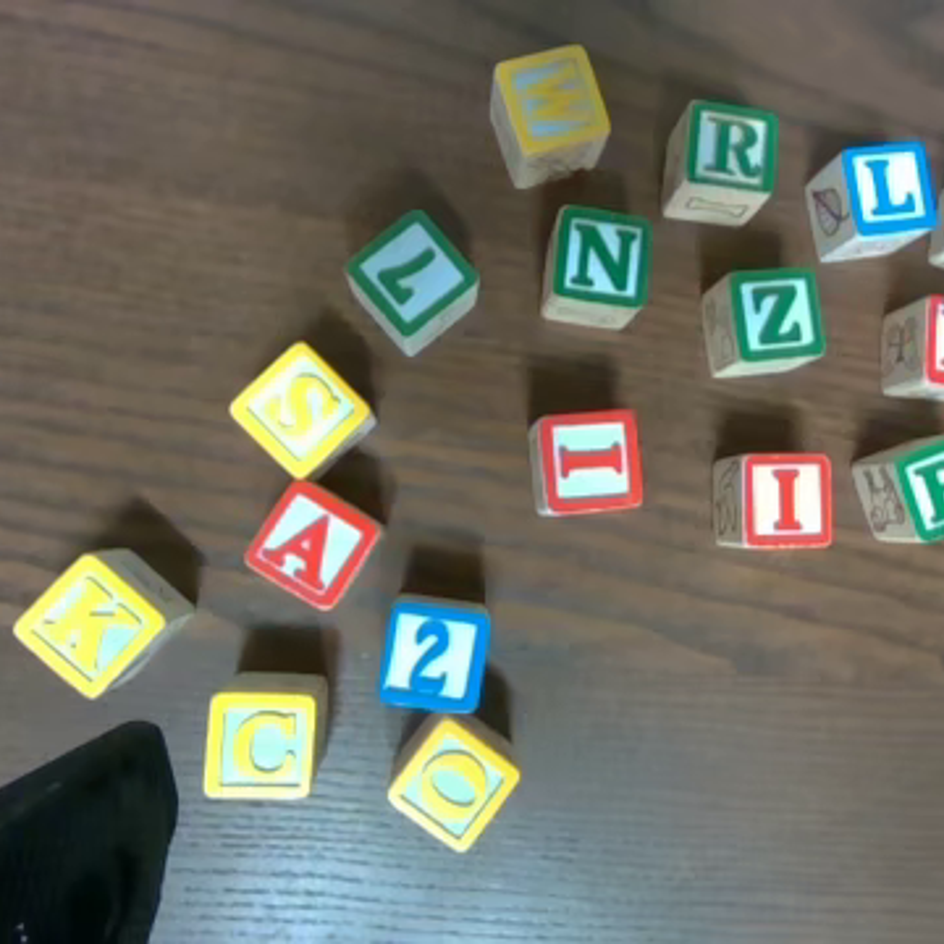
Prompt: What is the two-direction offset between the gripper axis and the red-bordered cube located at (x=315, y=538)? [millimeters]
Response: 75 millimeters left; 55 millimeters down.

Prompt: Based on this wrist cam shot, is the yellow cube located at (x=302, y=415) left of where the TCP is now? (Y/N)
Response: Y.

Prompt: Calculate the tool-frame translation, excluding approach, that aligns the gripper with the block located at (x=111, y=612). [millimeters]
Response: 130 millimeters left; 68 millimeters down.

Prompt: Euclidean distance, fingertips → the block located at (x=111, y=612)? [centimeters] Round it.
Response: 19 centimeters.

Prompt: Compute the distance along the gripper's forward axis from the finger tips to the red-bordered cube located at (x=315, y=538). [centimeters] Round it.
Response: 14 centimeters.

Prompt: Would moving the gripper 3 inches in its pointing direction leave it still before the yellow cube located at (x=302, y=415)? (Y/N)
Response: Y.

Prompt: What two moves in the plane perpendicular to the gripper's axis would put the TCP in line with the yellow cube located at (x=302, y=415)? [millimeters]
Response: 80 millimeters left; 23 millimeters down.

